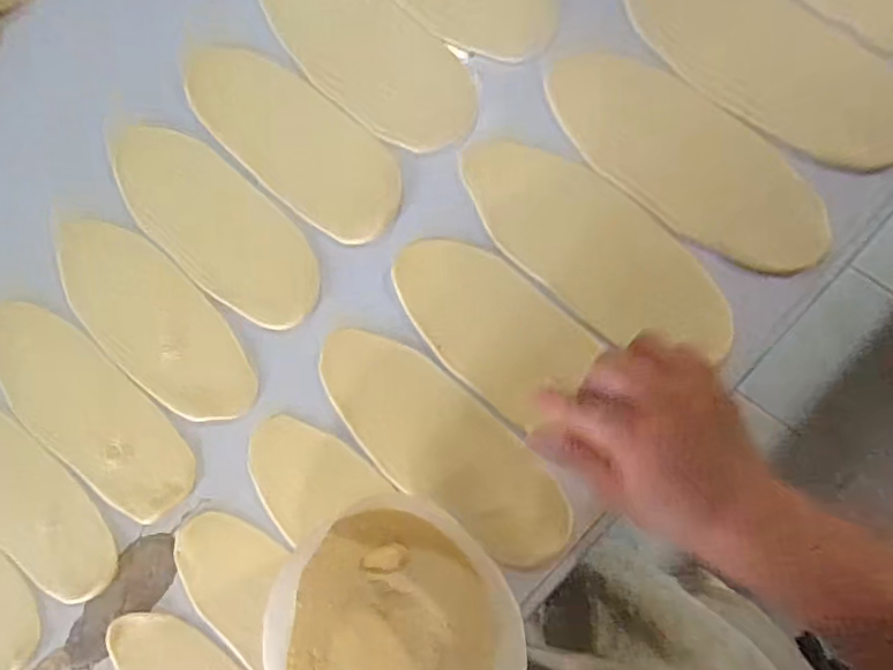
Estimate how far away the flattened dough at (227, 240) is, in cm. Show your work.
Opposite edges: (112, 135), (310, 312)
Real size ~ 21.6 cm
Size in the image = sqrt((310 - 112)**2 + (312 - 135)**2) = 266 px
Focal length ~ 650 px
Distance = focal length * real size / size in the image = 650 * 21.6 / 266 = 52.8 cm
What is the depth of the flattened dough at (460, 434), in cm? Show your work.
Opposite edges: (325, 341), (560, 555)
Real size ~ 24.1 cm
Size in the image = sqrt((560 - 325)**2 + (555 - 341)**2) = 318 px
Distance = focal length * real size / size in the image = 650 * 24.1 / 318 = 49.3 cm
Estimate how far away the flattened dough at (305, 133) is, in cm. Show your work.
Opposite edges: (186, 54), (390, 224)
Real size ~ 21.7 cm
Size in the image = sqrt((390 - 186)**2 + (224 - 54)**2) = 266 px
Distance = focal length * real size / size in the image = 650 * 21.7 / 266 = 53.0 cm
